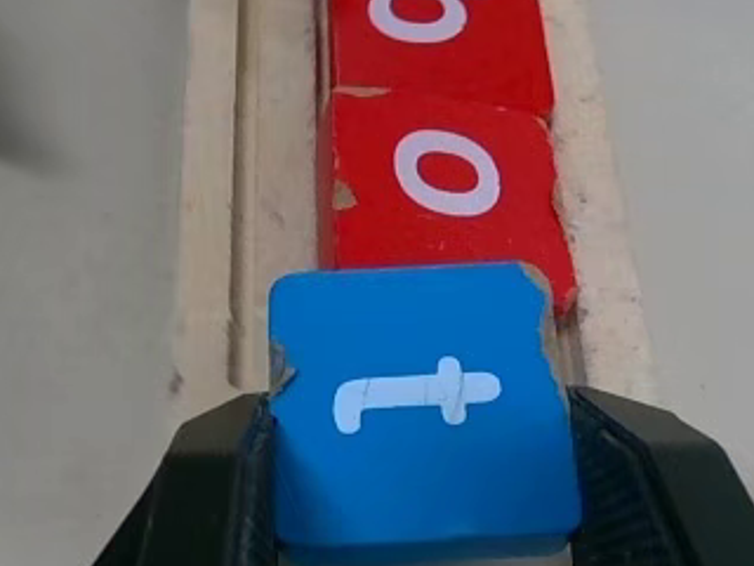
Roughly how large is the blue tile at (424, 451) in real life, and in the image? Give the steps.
Actual size: about 3.0 cm
Opposite edges: (416, 270), (430, 562)
Size in pixels = sqrt((430 - 416)^2 + (562 - 270)^2) = 292 px
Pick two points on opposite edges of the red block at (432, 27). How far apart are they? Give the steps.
Actual size: about 2.9 cm
Opposite edges: (331, 20), (542, 35)
Size in pixels = sqrt((542 - 331)^2 + (35 - 20)^2) = 212 px
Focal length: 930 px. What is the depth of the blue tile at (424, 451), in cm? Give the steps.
Depth = focal length * actual size / size in pixels = 930 * 3.0 / 292 = 9.6 cm
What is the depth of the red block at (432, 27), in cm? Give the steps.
Depth = focal length * actual size / size in pixels = 930 * 2.9 / 212 = 12.7 cm
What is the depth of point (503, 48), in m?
0.123
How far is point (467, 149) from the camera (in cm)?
11.5
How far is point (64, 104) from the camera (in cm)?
13.2
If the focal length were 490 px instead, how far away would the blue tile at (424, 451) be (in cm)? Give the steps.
Depth = focal length * actual size / size in pixels = 490 * 3.0 / 292 = 5.0 cm
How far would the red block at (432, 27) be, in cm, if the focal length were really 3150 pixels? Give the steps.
Depth = focal length * actual size / size in pixels = 3150 * 2.9 / 212 = 43.1 cm
